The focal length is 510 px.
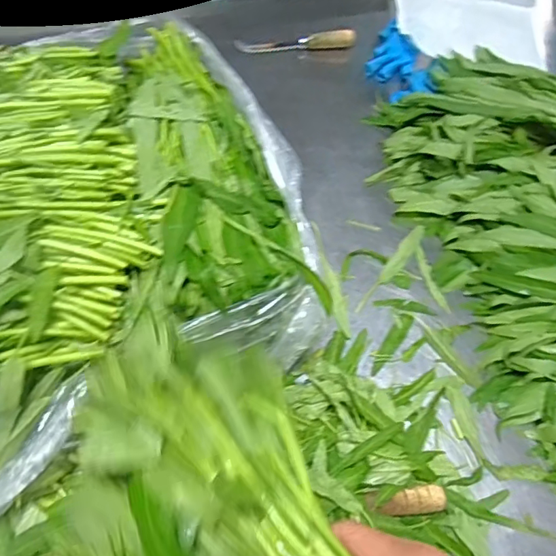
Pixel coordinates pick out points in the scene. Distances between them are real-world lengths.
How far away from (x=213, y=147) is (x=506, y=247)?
0.378m

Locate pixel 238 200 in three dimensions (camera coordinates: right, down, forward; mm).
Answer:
(-38, -74, 495)

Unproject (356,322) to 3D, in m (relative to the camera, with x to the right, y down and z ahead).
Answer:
(0.094, 0.054, 0.619)

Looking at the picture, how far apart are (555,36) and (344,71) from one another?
528 millimetres

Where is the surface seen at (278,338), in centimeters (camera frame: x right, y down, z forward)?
(0.0, 5.8, 49.9)

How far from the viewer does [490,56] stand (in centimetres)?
89.1

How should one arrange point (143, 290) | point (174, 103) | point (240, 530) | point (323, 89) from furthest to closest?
1. point (323, 89)
2. point (174, 103)
3. point (143, 290)
4. point (240, 530)

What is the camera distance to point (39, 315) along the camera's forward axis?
407 millimetres

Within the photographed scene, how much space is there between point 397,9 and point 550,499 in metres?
0.821

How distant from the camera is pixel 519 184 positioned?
0.678 meters

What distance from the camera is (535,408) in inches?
22.11

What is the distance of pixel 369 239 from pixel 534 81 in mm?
338

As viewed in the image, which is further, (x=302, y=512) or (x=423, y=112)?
(x=423, y=112)

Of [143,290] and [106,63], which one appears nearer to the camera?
[143,290]

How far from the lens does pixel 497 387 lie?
0.590 meters

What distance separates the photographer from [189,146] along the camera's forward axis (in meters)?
0.510

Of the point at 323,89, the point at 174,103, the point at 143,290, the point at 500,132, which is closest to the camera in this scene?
the point at 143,290

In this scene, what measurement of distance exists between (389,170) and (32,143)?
1.542 ft

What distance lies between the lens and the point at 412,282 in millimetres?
656

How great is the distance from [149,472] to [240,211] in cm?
27.5

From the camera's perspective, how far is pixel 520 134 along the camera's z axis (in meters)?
0.717

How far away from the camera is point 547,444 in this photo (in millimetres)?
548

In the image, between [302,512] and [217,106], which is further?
[217,106]
